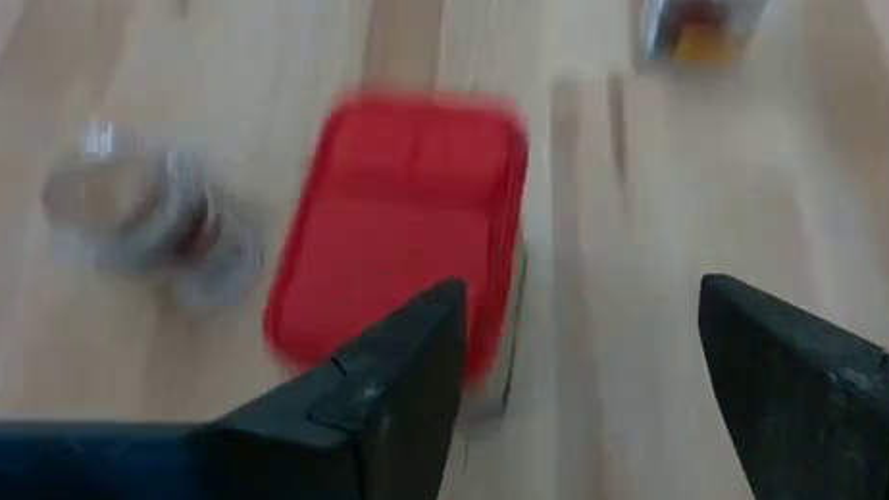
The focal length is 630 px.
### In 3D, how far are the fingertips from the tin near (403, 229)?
around 4.2 cm

